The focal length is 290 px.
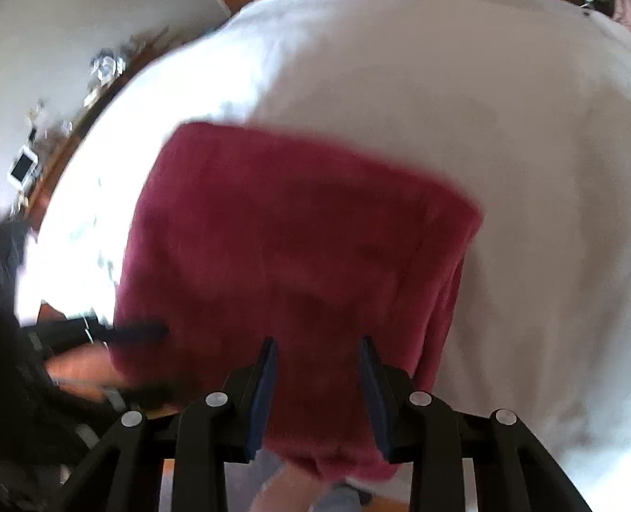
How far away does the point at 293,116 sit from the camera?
1.215 ft

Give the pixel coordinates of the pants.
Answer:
(290, 257)

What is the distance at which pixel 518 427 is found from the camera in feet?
0.191

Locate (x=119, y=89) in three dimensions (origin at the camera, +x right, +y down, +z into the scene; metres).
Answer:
(-1.605, -1.401, 1.708)

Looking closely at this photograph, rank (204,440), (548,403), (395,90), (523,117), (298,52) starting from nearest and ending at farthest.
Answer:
(204,440), (548,403), (523,117), (395,90), (298,52)

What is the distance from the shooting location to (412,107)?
0.310 m

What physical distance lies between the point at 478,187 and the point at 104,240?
2.160 feet

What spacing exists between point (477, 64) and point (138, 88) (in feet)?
2.892

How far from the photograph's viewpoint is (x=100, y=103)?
1.584m

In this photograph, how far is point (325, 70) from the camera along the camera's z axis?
38.4 cm

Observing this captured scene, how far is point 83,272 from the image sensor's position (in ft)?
1.686

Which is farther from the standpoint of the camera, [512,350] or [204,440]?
[512,350]

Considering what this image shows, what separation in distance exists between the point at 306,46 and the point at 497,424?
56.0 cm

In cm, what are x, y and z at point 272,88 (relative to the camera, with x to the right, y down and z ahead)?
(-6.9, -27.0, 41.2)

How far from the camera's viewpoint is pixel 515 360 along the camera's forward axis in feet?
0.621

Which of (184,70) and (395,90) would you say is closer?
(395,90)

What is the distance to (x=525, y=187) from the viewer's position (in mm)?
229

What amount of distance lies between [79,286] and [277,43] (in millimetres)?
674
